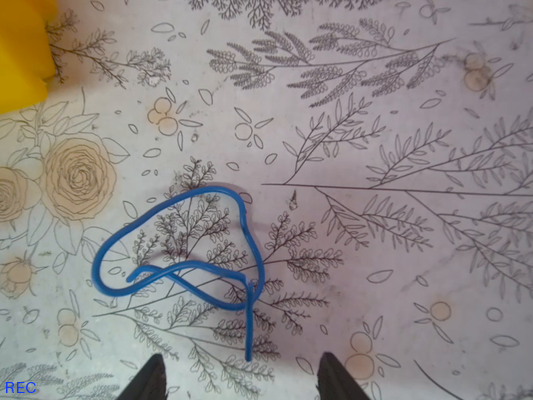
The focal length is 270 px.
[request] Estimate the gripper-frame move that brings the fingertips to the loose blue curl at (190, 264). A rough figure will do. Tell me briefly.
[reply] Estimate: 2 cm to the left, 1 cm up and 4 cm forward.
